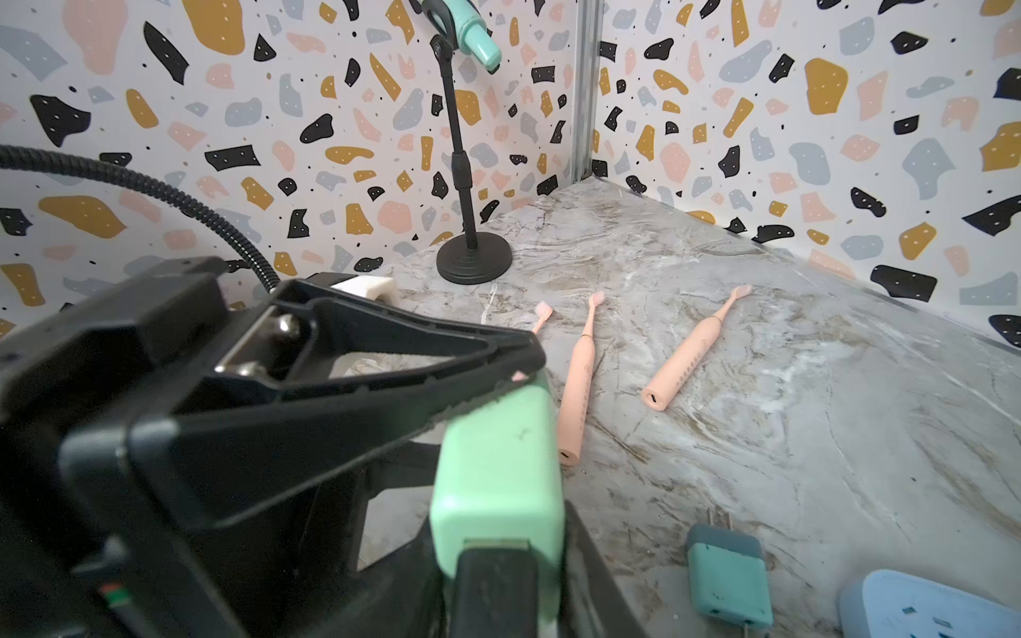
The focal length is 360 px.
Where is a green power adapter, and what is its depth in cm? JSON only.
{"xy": [728, 581], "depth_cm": 22.4}
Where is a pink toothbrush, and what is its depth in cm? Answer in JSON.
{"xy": [661, 391], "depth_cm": 33.0}
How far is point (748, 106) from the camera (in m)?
0.495
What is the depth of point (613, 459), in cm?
31.0
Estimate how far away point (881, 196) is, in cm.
42.3
